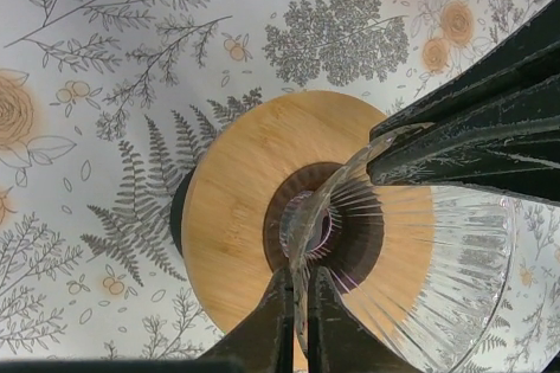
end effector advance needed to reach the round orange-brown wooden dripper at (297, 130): 2.7 in
